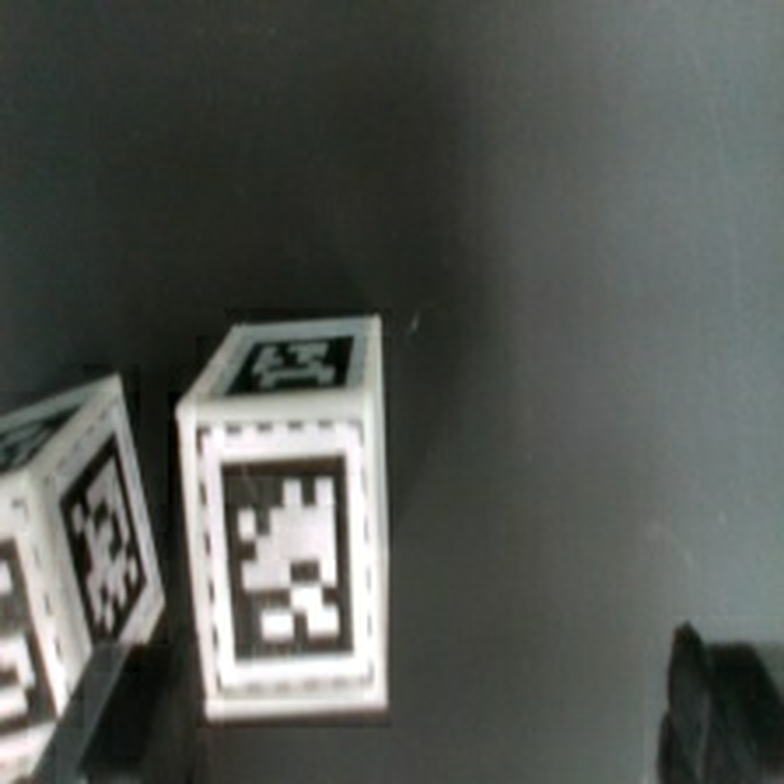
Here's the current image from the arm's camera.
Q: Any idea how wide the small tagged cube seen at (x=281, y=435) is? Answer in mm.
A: 30 millimetres
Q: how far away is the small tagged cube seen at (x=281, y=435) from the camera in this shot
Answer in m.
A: 0.085 metres
